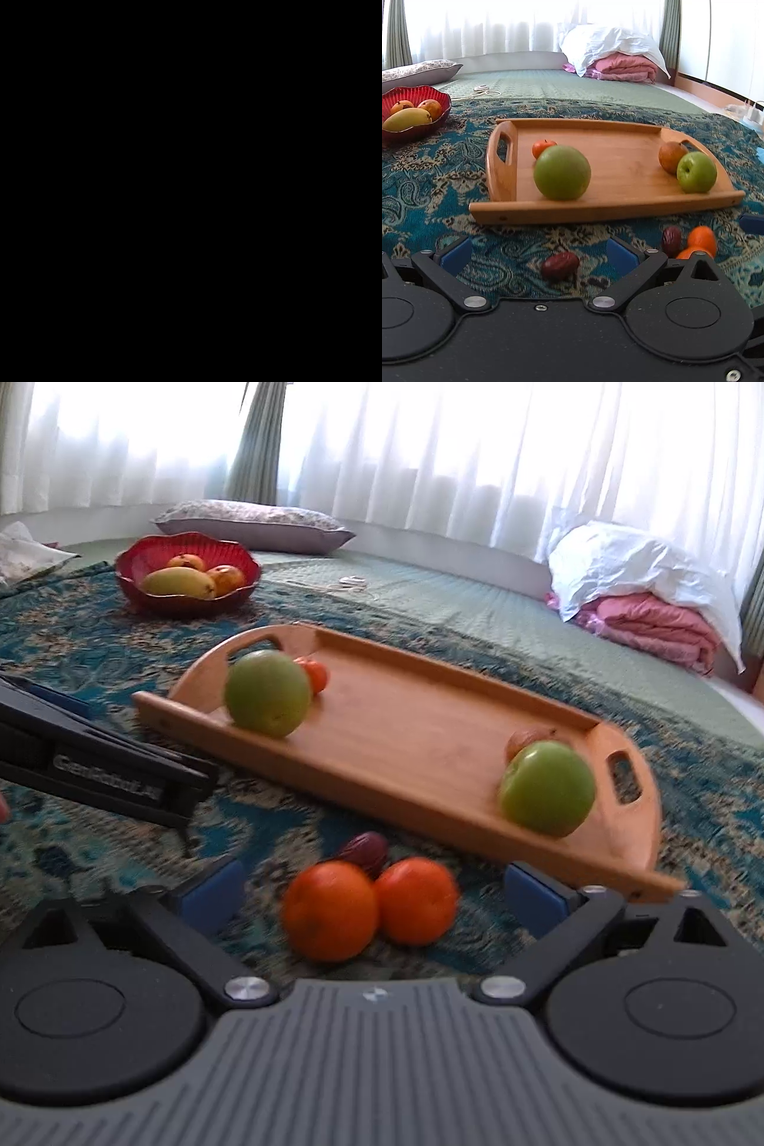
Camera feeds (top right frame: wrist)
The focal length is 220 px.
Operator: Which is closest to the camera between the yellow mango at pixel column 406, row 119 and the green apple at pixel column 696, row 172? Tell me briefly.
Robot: Going with the green apple.
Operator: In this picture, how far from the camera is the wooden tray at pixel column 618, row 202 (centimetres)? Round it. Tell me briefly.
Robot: It's about 21 centimeters away.
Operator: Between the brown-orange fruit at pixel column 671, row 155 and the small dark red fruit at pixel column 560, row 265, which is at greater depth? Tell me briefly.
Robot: The farther one is the brown-orange fruit.
